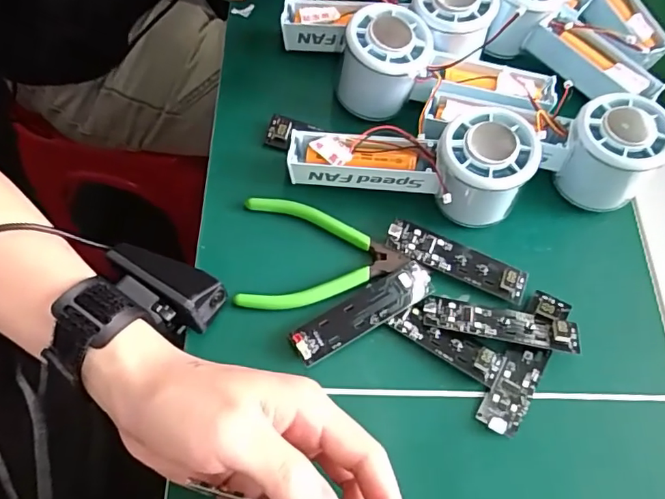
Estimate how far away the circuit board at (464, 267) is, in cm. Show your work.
Opposite edges: (387, 231), (524, 290)
Physical size across the view ≈ 9.5 cm
Apparent size = √((524 - 387)² + (290 - 231)²) = 149 px
Focal length ≈ 520 px
Distance = focal length × physical size / apparent size = 520 × 9.5 / 149 = 33.2 cm
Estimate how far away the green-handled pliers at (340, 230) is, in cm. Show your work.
Opposite edges: (233, 301), (408, 259)
Physical size across the view ≈ 11.5 cm
Apparent size = √((408 - 233)² + (301 - 259)²) = 180 px
Distance = focal length × physical size / apparent size = 520 × 11.5 / 180 = 33.2 cm
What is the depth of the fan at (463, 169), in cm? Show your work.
Opposite edges: (286, 164), (540, 164)
Physical size across the view ≈ 16.6 cm
Apparent size = 540 - 286 = 254 px
Distance = focal length × physical size / apparent size = 520 × 16.6 / 254 = 34.0 cm
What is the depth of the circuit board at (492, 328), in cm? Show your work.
Opposite edges: (423, 309), (579, 339)
Physical size across the view ≈ 9.7 cm
Apparent size = √((579 - 423)² + (339 - 309)²) = 159 px
Distance = focal length × physical size / apparent size = 520 × 9.7 / 159 = 31.7 cm
